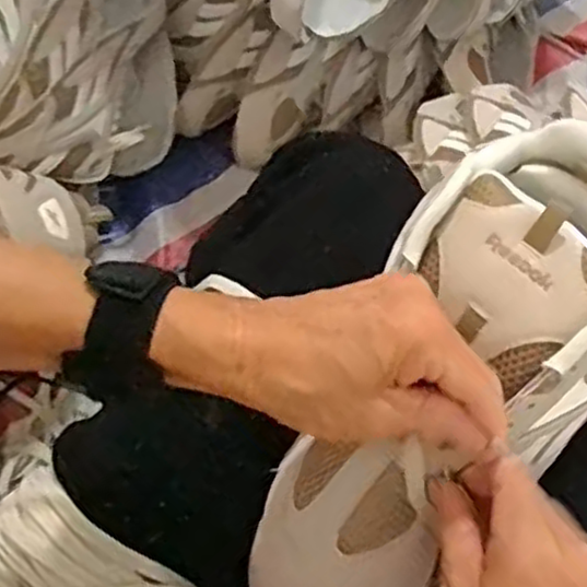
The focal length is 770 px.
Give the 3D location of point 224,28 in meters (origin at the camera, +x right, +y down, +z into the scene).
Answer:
(-0.069, -0.274, 0.803)

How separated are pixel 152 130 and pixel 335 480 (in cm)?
54.2

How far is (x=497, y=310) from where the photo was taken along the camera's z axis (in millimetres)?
331

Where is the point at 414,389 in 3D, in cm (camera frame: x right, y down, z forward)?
(4.8, 3.7, 30.1)

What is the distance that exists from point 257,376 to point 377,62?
56.8 cm

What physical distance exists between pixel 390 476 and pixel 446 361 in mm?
79

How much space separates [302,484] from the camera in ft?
1.195

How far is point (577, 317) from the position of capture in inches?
12.44

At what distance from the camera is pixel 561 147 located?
36.7cm

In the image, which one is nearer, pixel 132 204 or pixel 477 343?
pixel 477 343

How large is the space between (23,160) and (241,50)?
23.7cm

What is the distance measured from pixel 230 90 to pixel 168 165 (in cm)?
10.7

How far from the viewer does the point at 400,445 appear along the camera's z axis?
347mm

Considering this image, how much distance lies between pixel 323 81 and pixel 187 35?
0.484 feet

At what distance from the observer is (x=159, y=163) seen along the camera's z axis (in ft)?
2.782

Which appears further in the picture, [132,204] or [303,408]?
[132,204]

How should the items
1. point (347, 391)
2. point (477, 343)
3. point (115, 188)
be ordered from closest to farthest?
point (347, 391) < point (477, 343) < point (115, 188)

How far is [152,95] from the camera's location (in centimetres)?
82.1

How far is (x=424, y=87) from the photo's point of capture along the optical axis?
2.660 feet

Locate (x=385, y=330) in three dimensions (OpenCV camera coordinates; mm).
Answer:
(34, 13, 283)

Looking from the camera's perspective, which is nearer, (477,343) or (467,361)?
(467,361)

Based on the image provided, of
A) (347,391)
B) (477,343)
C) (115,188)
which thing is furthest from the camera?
(115,188)

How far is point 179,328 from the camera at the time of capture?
0.289 m
